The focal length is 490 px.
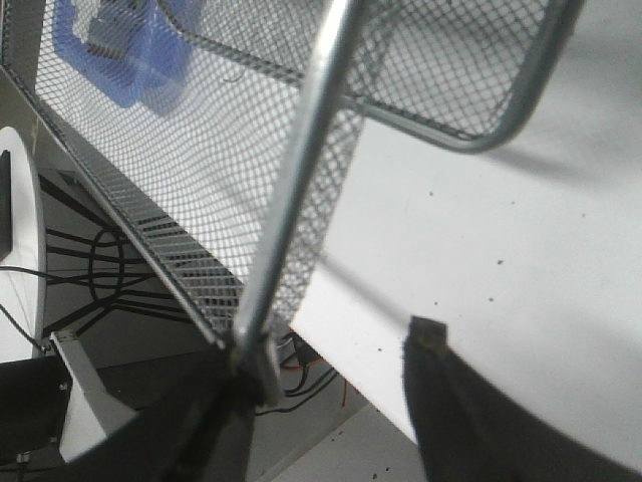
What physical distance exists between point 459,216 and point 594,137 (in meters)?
0.06

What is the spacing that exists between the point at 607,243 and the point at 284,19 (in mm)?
178

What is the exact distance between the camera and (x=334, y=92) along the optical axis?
73mm

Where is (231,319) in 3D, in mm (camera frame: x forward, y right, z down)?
(127, -22, 23)

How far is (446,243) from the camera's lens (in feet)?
0.67

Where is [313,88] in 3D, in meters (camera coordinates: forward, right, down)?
(0.073, -0.001, -0.021)

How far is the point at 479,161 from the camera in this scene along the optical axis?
0.20m

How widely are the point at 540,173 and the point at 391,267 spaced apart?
2.96 inches

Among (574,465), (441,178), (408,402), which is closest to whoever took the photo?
(574,465)

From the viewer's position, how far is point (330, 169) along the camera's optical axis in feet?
0.29

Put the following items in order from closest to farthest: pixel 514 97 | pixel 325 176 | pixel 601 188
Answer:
pixel 325 176
pixel 514 97
pixel 601 188

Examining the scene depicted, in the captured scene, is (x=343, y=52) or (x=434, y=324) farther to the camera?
(x=434, y=324)

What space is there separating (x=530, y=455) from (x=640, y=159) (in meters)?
0.13

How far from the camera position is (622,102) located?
0.526 ft

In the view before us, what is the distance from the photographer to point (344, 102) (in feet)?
0.26

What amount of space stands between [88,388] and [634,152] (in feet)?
1.69

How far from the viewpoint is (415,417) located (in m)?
0.10

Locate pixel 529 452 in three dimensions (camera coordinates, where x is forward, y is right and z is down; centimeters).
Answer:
(6.6, 2.8, 2.9)

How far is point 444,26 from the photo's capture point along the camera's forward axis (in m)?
0.21

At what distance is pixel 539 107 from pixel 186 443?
164 millimetres

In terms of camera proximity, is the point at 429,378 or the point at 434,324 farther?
the point at 434,324

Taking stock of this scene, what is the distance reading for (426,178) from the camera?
21.2 cm

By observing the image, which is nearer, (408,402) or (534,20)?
(408,402)
